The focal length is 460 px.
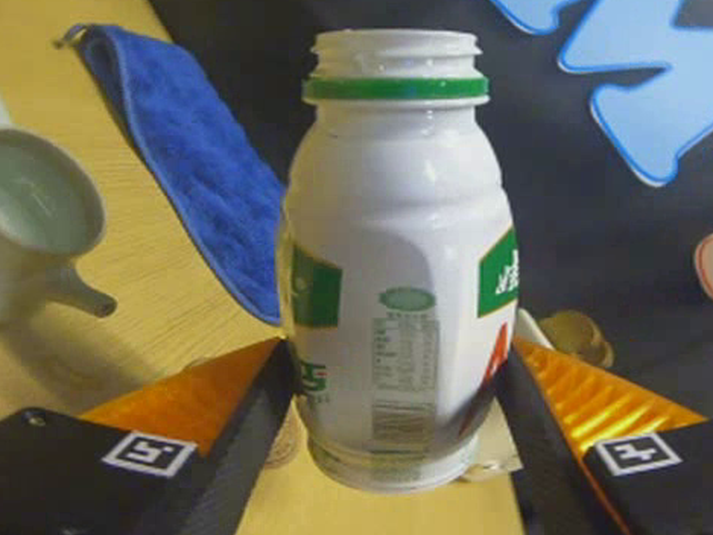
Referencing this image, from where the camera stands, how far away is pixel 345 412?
12.2 cm

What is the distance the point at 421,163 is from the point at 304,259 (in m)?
0.035

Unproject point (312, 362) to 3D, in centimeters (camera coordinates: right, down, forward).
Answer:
(-1.1, 2.8, 11.7)

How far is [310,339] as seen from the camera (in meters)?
0.113

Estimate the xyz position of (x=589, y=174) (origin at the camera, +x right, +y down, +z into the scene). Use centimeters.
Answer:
(26.6, -11.1, 46.6)

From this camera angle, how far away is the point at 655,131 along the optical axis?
0.437 m

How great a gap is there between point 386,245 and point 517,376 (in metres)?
0.065

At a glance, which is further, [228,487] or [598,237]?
[598,237]

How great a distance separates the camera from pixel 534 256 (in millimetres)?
504

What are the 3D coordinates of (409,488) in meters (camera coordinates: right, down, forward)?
(0.017, 0.087, 0.137)

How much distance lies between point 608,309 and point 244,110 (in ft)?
1.717

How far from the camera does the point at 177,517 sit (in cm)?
5.9

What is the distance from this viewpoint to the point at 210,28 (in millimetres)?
460

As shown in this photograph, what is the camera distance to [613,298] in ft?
1.669

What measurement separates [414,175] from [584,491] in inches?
3.20

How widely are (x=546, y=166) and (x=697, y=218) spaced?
0.238 meters

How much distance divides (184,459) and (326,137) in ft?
0.266

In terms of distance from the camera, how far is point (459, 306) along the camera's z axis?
10.0cm

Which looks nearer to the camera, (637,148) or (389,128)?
(389,128)

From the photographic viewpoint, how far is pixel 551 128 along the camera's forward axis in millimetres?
454
